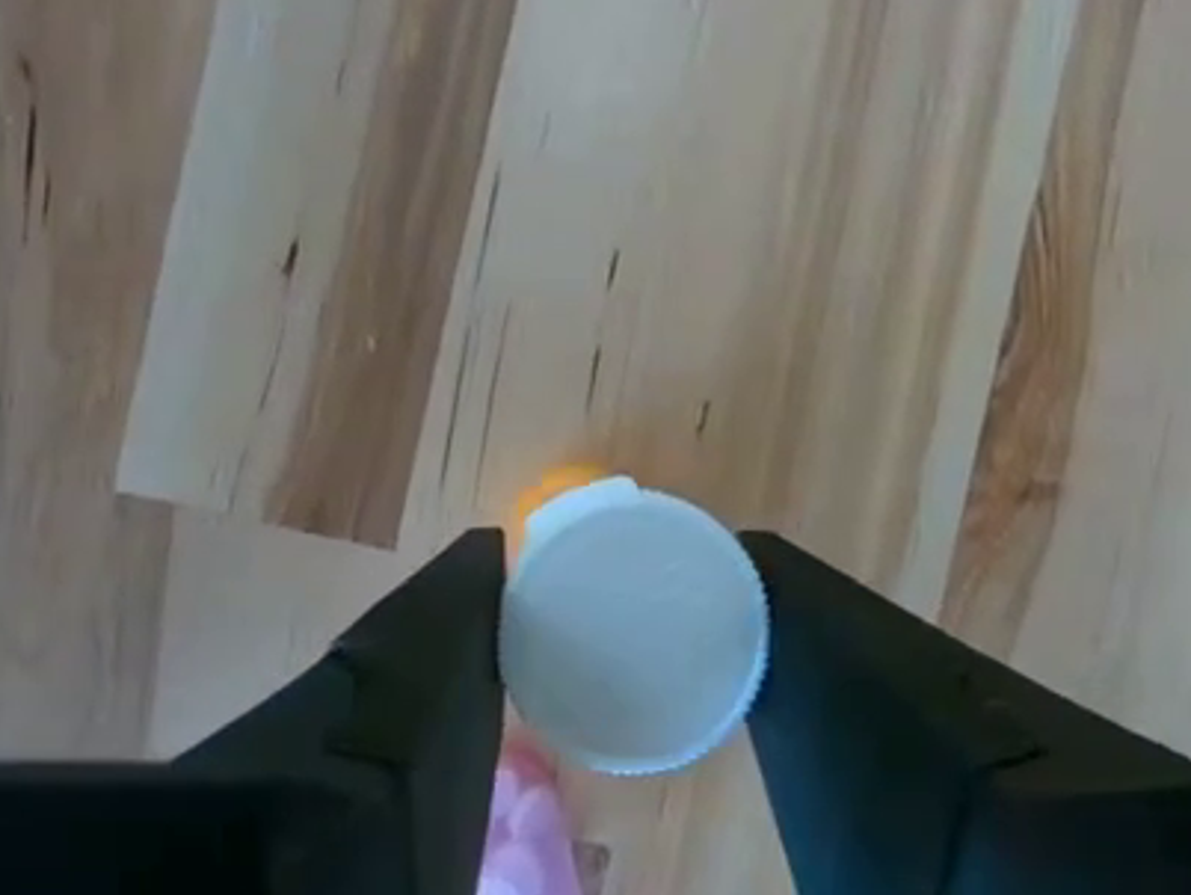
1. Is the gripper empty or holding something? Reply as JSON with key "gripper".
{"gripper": "holding something"}
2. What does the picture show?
A black two-fingered gripper holds an object with a round white cap above a wood-plank surface, with something pink partly visible below.
3. In this picture, how far from the camera is the white cap located at (x=629, y=623)?
8.9 cm.
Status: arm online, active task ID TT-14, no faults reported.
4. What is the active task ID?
TT-14
5. Could you tell me the width of the white cap located at (x=629, y=623)?
2.5 cm.
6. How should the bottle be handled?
Grip its sides and keep it upright.
